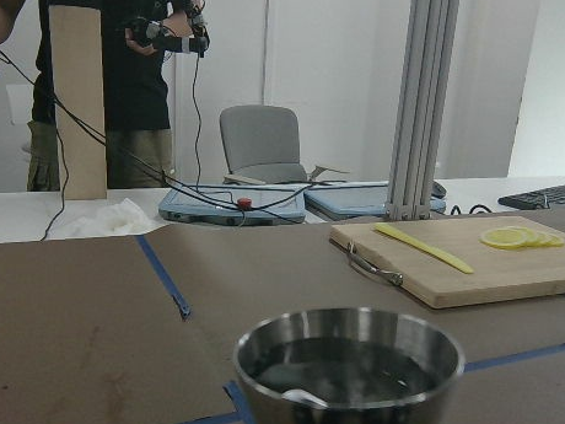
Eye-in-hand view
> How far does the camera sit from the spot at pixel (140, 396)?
About 385mm.
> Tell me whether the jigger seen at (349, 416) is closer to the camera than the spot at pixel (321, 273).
Yep.
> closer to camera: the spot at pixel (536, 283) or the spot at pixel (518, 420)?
The spot at pixel (518, 420).
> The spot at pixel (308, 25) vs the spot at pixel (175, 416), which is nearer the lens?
The spot at pixel (175, 416).
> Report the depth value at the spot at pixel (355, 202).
About 1274mm.
